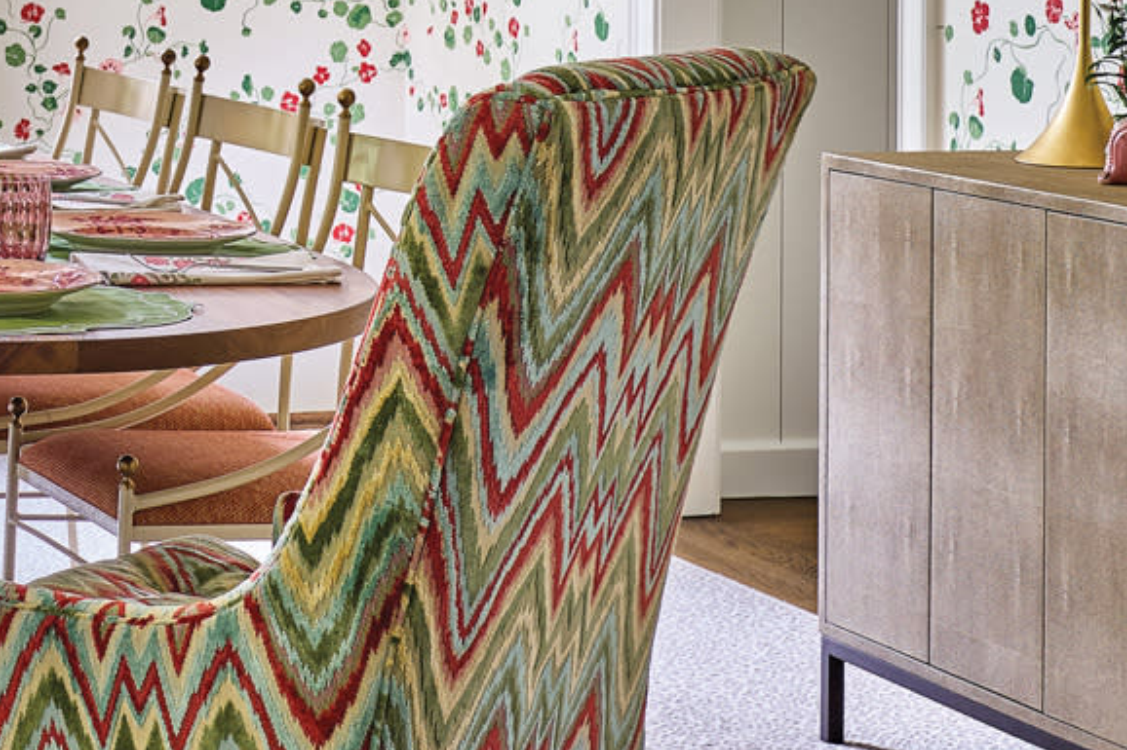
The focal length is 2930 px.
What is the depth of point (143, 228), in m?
3.613
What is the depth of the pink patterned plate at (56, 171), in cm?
429.3
